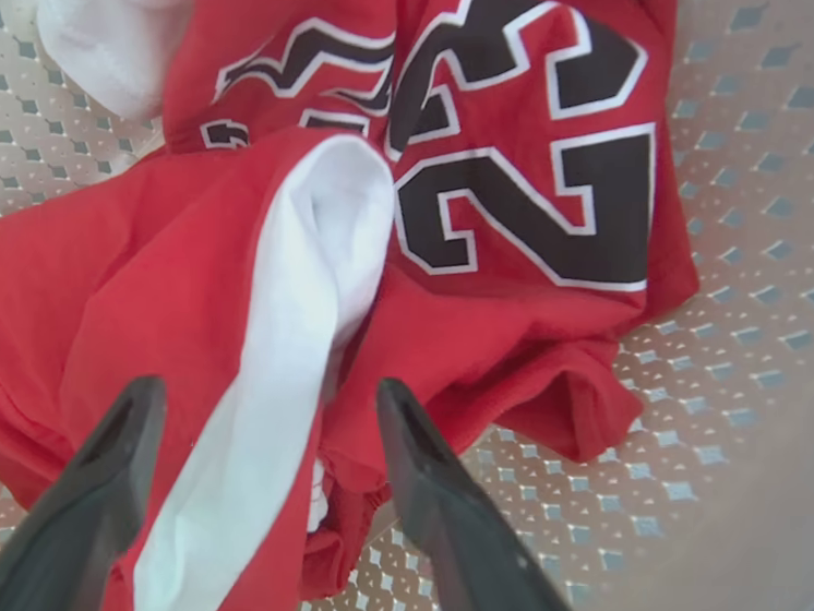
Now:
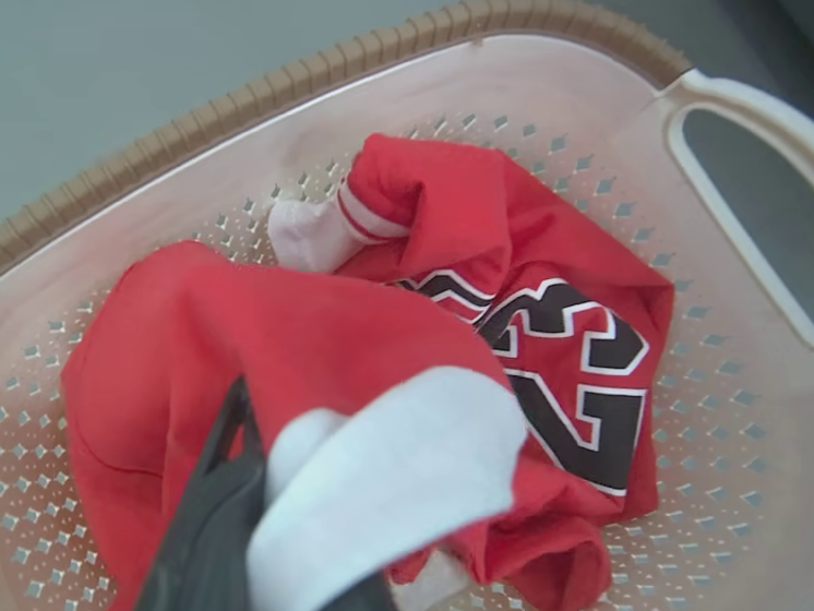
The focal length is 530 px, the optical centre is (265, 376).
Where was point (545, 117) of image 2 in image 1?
out of view
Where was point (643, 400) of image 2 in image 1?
[652, 141]
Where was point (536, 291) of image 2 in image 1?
[456, 13]
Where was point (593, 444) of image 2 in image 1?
[587, 227]
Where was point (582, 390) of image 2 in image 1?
[557, 149]
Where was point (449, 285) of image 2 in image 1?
[318, 44]
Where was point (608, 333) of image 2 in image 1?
[580, 46]
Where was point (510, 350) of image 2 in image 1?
[448, 125]
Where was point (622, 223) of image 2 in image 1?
out of view
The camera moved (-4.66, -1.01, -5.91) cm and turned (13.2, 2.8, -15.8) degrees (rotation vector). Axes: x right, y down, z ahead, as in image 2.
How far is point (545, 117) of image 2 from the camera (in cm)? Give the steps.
Match in image 1: out of view, so can't triangulate
Depth by eye ≈ 19.9 cm
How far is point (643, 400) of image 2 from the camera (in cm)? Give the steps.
Match in image 1: (652, 141)
Lens distortion: too large to triangulate
Depth by eye ≈ 20.9 cm
